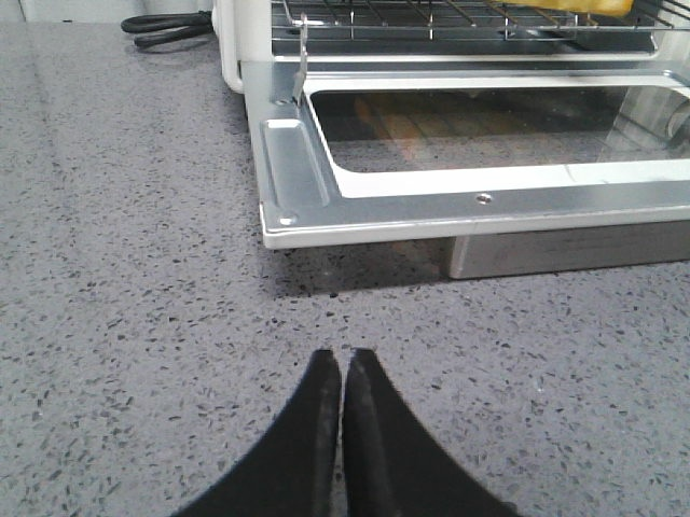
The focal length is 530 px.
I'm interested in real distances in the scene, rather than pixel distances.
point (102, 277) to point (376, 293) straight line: 0.11 m
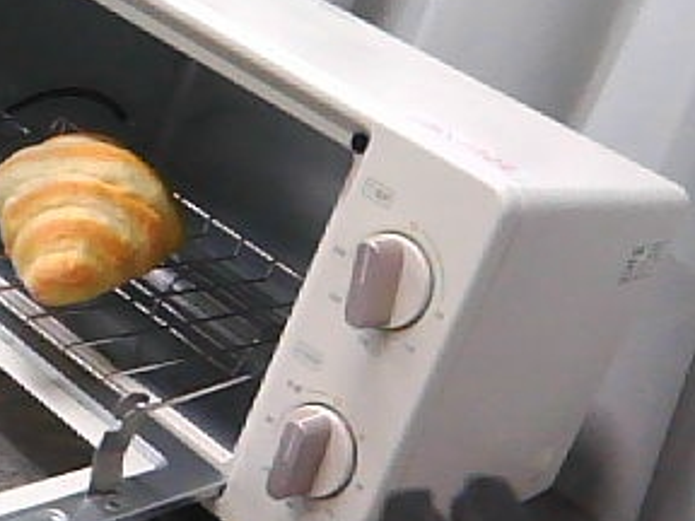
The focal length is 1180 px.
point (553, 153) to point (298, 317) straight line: 0.14 m
